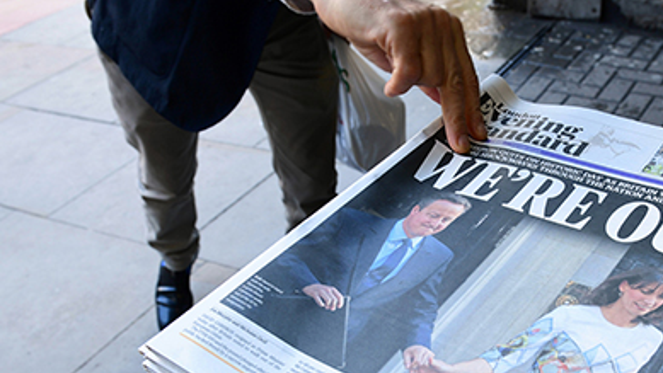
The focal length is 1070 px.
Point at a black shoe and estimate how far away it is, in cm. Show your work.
Pixel: (172, 295)
Opposite edges: (162, 329), (176, 271)
Size in the image = sqrt((176 - 162)^2 + (329 - 271)^2) = 60 px
Actual size: about 14.4 cm
Distance = focal length * actual size / size in the image = 1070 * 14.4 / 60 = 256.8 cm
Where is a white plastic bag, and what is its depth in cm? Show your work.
Pixel: (363, 111)
Opposite edges: (341, 38), (375, 164)
Size in the image = sqrt((375 - 341)^2 + (164 - 38)^2) = 131 px
Actual size: about 29.2 cm
Distance = focal length * actual size / size in the image = 1070 * 29.2 / 131 = 238.5 cm
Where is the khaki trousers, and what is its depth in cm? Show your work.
Pixel: (285, 123)
Opposite edges: (142, 198), (336, 75)
Size in the image = sqrt((336 - 142)^2 + (198 - 75)^2) = 230 px
Actual size: about 50.4 cm
Distance = focal length * actual size / size in the image = 1070 * 50.4 / 230 = 234.5 cm
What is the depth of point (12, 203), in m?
3.212
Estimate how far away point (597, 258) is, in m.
1.496
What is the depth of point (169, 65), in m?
2.019
